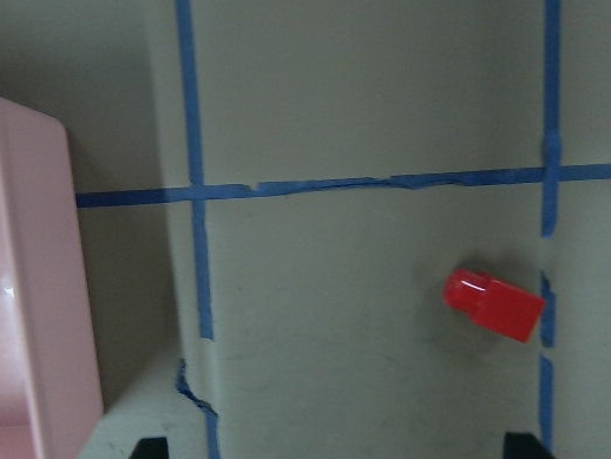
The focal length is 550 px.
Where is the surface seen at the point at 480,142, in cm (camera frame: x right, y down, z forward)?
(11.4, -5.7, 36.1)

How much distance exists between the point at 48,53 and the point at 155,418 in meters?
0.261

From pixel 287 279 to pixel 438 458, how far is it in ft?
0.558

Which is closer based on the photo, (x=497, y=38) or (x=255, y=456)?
(x=497, y=38)

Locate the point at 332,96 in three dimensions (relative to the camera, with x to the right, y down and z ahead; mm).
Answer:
(17, -86, 359)

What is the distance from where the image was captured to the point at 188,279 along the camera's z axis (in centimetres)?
37.6

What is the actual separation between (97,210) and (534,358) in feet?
1.042

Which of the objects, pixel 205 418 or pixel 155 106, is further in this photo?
pixel 205 418

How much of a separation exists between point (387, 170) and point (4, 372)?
1.009ft

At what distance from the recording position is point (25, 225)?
292 mm

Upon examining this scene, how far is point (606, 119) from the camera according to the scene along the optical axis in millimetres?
358

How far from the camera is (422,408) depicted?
1.264 ft

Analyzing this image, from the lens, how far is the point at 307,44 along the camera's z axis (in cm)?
35.5

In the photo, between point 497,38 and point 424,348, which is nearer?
point 497,38

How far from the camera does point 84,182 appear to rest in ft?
1.210

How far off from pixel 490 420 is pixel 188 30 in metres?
0.336

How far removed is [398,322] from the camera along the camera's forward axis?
37.8 centimetres

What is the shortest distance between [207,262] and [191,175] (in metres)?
0.060

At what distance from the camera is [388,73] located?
357mm

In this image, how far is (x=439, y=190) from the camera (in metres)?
0.366

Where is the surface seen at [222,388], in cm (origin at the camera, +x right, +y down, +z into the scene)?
(-5.9, 11.4, 38.6)
